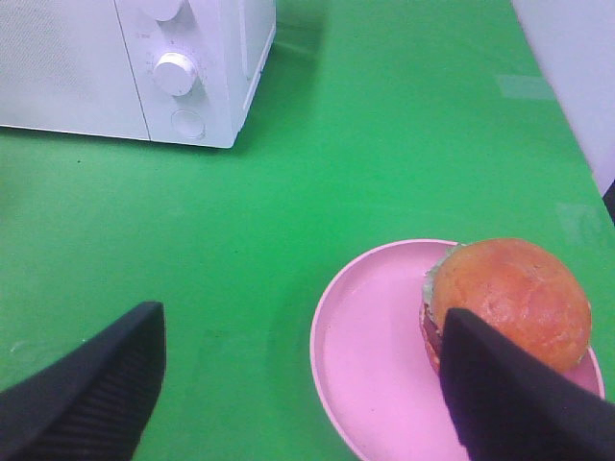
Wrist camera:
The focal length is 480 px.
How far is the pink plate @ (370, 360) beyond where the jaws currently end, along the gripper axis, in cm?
20.5 cm.
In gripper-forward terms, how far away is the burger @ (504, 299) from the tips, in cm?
14.8 cm.
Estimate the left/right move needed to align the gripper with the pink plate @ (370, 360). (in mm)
Right: 52 mm.
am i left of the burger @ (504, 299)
Yes.
